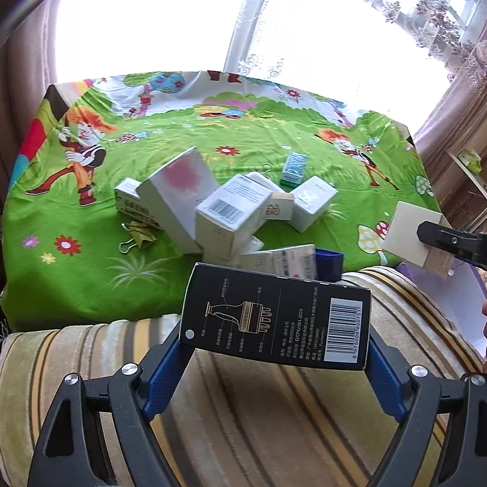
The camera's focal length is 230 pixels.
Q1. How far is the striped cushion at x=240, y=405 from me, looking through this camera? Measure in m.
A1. Roughly 0.108 m.

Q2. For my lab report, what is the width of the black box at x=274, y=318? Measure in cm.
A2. I'd estimate 3.7 cm.

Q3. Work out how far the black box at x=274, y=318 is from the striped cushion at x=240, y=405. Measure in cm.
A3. roughly 6.1 cm

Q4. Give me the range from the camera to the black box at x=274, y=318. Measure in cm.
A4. The camera is 9.3 cm from the black box at x=274, y=318.

